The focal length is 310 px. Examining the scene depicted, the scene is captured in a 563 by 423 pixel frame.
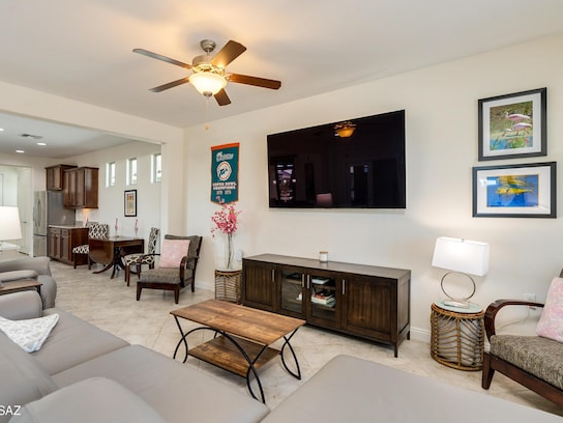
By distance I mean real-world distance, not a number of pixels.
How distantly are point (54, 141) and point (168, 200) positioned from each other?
3.26 metres

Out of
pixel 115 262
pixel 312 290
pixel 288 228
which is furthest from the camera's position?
pixel 115 262

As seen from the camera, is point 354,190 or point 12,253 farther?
point 12,253

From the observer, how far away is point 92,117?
155 inches

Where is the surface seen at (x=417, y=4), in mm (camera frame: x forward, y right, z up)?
(2138, 914, 1398)

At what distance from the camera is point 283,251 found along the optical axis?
404 centimetres

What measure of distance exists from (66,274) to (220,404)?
19.8ft

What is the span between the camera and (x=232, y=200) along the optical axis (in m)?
4.51

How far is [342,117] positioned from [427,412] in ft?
9.79

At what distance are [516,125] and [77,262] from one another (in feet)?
25.3

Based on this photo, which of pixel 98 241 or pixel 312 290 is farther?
pixel 98 241

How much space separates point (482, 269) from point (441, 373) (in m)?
0.89

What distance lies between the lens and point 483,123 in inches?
110

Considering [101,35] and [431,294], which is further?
[431,294]

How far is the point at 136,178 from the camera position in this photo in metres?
6.16

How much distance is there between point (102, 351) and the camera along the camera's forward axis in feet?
5.63

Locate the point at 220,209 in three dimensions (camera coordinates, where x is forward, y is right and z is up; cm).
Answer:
(466, -93, 2)

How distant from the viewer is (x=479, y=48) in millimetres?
2744

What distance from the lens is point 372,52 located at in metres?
2.77

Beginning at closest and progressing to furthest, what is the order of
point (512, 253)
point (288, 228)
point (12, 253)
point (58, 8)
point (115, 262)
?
point (58, 8) < point (512, 253) < point (288, 228) < point (115, 262) < point (12, 253)

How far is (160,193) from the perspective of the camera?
17.7 feet

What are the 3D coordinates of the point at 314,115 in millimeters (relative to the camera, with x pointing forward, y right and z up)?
(3793, 388, 1171)

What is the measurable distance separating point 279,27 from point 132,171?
5.04 m
